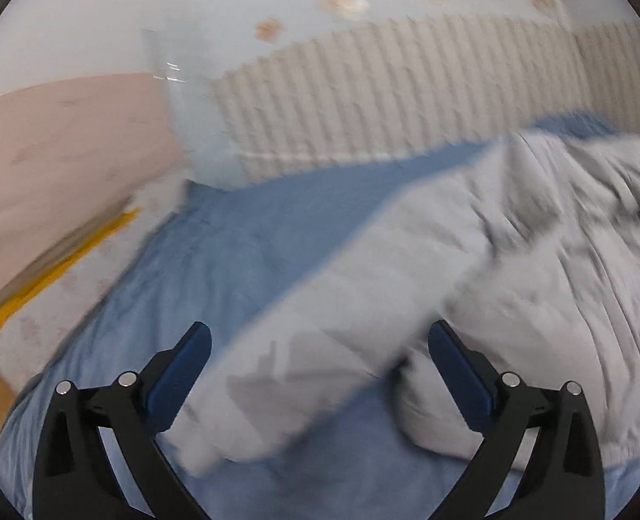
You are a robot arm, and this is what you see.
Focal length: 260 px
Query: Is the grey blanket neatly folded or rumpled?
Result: The grey blanket is rumpled and bunched up.
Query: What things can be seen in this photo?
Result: Gripper fingers, blue bedding, grey blanket, ribbed beige panel, pink fabric
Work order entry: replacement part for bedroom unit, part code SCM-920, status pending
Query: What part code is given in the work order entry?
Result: The part code is SCM-920.
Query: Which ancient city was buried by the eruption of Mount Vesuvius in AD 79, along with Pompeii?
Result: Herculaneum
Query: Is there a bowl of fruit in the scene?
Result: No, there is no bowl of fruit in the scene.
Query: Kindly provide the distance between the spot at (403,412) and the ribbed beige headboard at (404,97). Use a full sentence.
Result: The direct distance between the spot at (403,412) and the ribbed beige headboard at (404,97) works out to 104.3 cm.
